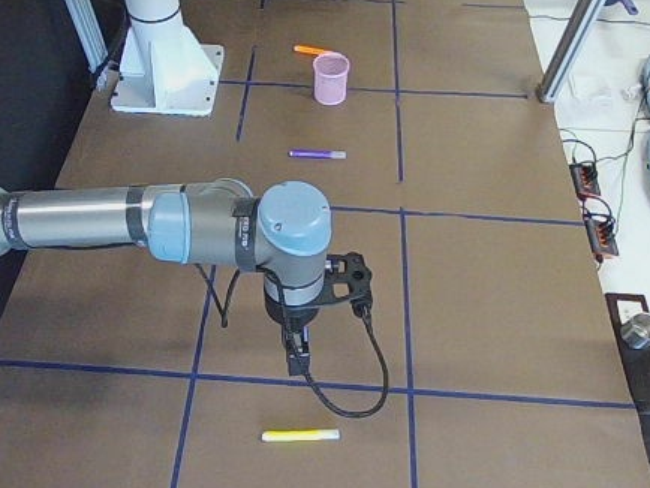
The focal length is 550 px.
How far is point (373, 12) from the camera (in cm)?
166.3
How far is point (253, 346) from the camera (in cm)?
105.7
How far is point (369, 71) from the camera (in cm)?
151.0
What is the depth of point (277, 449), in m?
0.951
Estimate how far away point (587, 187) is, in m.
1.375
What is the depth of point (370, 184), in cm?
128.2
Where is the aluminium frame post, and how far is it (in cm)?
(548, 90), 141.1 cm
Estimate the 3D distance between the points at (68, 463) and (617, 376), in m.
0.995
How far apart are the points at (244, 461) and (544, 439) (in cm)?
51.8
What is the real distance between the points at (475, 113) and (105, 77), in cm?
96.9
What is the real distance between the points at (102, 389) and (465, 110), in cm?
107.0
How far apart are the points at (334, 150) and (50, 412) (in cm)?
81.5
